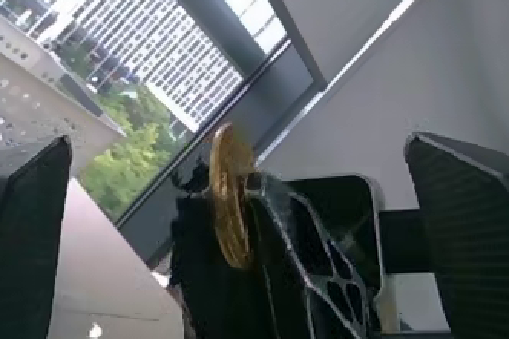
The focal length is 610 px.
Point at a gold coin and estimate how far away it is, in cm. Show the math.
Location: (227, 198)
Opposite edges: (229, 264), (234, 126)
Apparent size = sqrt((234 - 229)^2 + (264 - 126)^2) = 138 px
Actual size: about 2.4 cm
Distance = focal length * actual size / apparent size = 610 * 2.4 / 138 = 10.6 cm
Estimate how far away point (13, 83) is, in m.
0.431
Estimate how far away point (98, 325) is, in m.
0.472
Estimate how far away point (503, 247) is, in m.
0.074
